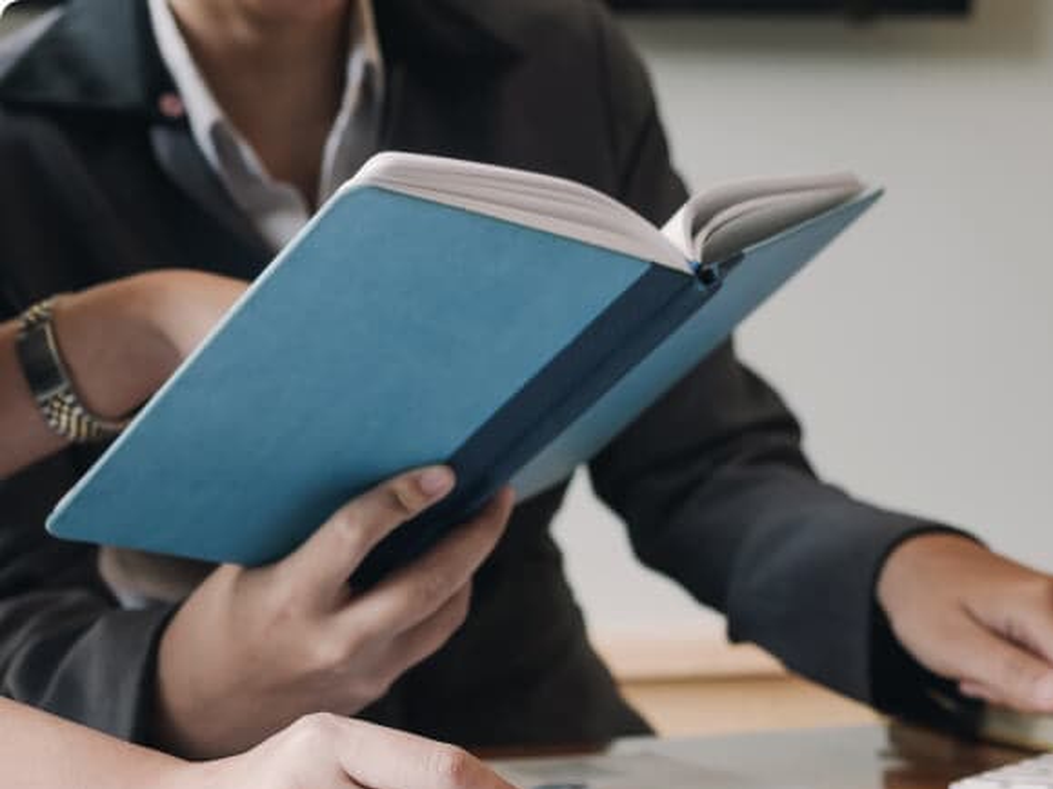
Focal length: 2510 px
Query: How far is the gold wristwatch from me, looking through this camera in centimeters? No need to be exact.
Result: 106
Query: What's the distance from my viewpoint to the blue notebook cover in centimeters? No need to be exact.
Result: 93
Query: Compute the depth of pixel (264, 426) in camera coordinates. I need it in centimeters. No need to be exact.
Result: 94
Query: Camera distance of pixel (626, 351) in centimeters? No need to be exact.
Result: 100
Query: What depth would a depth sensor at the camera report for pixel (437, 177) in centimeters? No need to be exact.
Result: 83
Query: Say how far the gold wristwatch near (57, 380) is from the blue notebook cover near (411, 375). I need it in centimeters. No need to be exact.
Result: 21
Query: Does pixel (131, 673) fall at a range of less than 200 centimetres from the camera? Return a boolean.
Result: true
